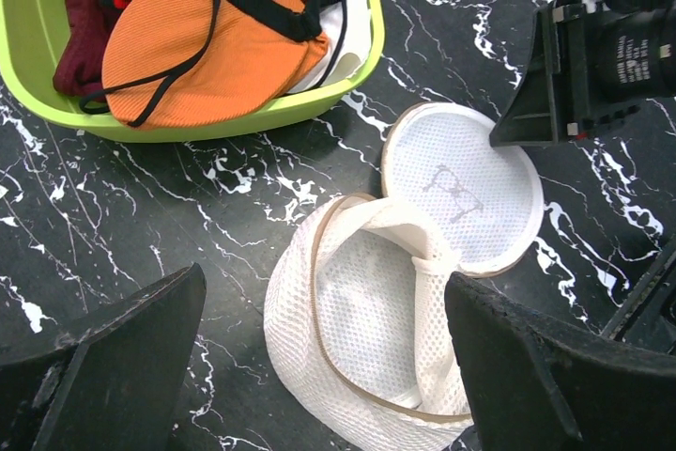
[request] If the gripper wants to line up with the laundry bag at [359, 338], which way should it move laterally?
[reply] right
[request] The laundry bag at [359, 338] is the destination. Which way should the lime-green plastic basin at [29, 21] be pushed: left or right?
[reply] right
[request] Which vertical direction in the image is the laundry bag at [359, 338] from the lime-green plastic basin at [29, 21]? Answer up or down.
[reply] down
